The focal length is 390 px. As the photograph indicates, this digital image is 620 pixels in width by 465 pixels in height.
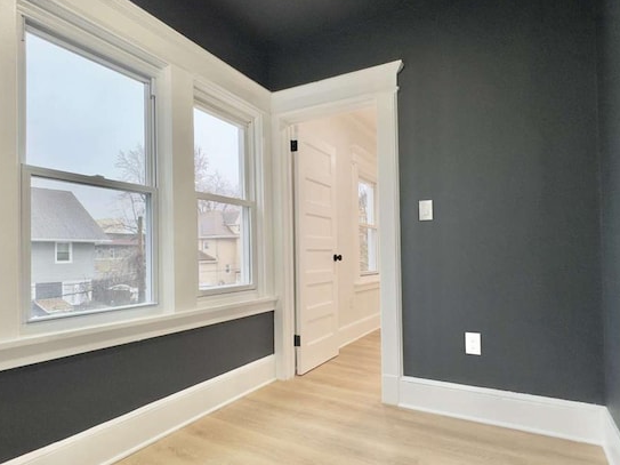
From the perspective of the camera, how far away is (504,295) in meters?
2.32

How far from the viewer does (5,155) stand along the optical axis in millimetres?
1512

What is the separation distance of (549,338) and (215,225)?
214 cm

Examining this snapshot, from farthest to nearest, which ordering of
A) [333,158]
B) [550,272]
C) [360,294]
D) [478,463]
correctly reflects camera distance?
[360,294] > [333,158] > [550,272] > [478,463]

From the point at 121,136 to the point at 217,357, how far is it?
148 cm

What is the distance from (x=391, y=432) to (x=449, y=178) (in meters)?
1.55

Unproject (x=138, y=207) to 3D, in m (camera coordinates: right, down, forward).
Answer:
(-0.96, -0.14, 2.14)

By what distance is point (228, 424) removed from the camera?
225 cm

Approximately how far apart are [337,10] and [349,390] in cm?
266

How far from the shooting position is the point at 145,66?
2177mm

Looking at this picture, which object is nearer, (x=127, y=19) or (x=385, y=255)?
(x=127, y=19)

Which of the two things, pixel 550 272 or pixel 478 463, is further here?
pixel 550 272

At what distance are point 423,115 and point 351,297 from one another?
2.45 meters

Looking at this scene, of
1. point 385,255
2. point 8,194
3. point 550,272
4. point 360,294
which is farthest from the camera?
point 360,294

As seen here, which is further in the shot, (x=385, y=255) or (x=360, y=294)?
(x=360, y=294)

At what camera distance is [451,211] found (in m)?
2.48

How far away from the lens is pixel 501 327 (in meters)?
2.32

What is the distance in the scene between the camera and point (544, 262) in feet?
7.33

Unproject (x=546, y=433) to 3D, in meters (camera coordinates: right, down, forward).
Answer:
(1.29, 1.10, 2.15)

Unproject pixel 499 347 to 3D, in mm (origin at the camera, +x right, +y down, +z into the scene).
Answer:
(1114, 682, 2326)

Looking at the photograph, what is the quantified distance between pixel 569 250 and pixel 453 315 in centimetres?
72

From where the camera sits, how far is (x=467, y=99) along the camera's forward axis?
2.47 m

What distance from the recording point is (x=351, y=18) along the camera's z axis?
2781 mm
